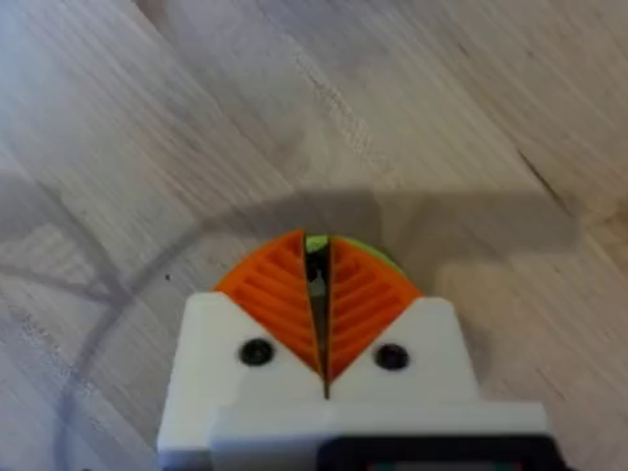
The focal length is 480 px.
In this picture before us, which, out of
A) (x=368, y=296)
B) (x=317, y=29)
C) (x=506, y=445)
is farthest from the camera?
(x=317, y=29)

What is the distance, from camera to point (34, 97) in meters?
0.226

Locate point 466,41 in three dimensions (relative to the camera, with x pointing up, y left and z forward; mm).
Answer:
(93, -72, 226)

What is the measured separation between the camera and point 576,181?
229mm

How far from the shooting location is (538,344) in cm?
23.3

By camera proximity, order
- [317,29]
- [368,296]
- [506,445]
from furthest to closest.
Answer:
1. [317,29]
2. [368,296]
3. [506,445]

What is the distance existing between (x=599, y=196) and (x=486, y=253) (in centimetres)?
6.1

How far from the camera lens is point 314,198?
229 mm

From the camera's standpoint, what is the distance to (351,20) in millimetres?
225

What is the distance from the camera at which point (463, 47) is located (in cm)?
22.6

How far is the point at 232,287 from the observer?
16.5 centimetres

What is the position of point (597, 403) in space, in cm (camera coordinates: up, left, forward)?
(-8.2, -13.8, 23.4)

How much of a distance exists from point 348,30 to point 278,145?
0.064m

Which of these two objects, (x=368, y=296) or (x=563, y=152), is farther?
(x=563, y=152)

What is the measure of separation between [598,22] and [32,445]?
1.118 feet

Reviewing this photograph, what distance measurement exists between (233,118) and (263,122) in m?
0.014

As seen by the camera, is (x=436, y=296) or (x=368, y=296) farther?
(x=436, y=296)

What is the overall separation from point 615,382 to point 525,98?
0.145 metres

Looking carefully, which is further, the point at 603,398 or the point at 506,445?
the point at 603,398

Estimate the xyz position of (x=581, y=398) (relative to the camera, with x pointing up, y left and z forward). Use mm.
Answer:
(-80, -131, 234)

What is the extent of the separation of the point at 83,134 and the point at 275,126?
91mm

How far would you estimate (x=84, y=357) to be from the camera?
232 mm

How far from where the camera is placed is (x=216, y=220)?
0.752 feet
